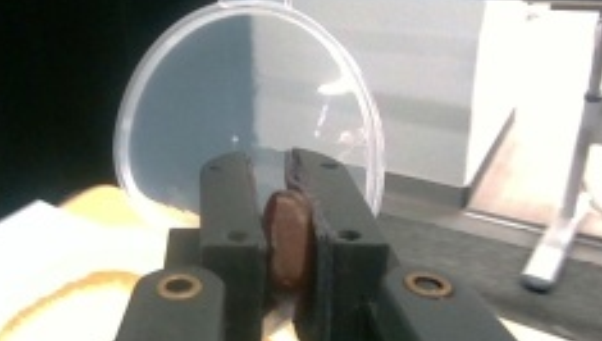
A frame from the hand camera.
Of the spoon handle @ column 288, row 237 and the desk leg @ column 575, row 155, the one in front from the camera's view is the spoon handle.
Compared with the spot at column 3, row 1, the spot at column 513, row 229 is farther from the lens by 0.76m.
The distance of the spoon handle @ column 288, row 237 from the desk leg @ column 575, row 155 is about 2.15m.
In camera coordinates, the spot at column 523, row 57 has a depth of 2.43m.
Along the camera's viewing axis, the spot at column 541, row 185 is 2.20m out.
